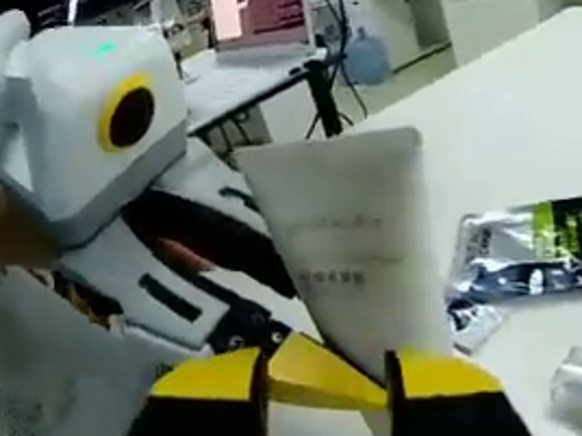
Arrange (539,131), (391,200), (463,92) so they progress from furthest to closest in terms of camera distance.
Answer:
(463,92)
(539,131)
(391,200)

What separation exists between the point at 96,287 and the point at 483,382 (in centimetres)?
12.8

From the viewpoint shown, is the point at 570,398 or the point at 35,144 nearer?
the point at 35,144

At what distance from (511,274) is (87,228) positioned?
0.27m

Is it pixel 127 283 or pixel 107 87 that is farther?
pixel 127 283

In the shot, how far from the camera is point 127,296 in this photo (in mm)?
155

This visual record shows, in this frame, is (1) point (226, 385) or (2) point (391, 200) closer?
(1) point (226, 385)

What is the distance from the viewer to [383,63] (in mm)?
3435

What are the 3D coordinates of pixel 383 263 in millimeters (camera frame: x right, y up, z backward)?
(26, -14, -131)

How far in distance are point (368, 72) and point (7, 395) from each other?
357.8cm

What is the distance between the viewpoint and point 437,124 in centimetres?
58.4

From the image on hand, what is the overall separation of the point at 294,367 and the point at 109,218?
8.7cm

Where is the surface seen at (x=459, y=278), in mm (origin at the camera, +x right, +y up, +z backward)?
(120, -47, -315)

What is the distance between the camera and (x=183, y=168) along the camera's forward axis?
19.3cm

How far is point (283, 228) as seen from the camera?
141 mm

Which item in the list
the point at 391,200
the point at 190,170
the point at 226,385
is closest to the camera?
the point at 226,385

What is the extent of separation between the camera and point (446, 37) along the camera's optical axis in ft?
11.83

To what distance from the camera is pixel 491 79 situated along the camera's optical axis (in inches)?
25.94

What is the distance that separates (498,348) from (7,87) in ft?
0.93

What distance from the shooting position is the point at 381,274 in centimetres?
13.3

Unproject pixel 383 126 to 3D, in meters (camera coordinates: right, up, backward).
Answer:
(0.134, 0.132, -0.647)

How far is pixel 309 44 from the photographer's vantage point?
0.58 metres

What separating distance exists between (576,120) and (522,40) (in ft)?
1.48
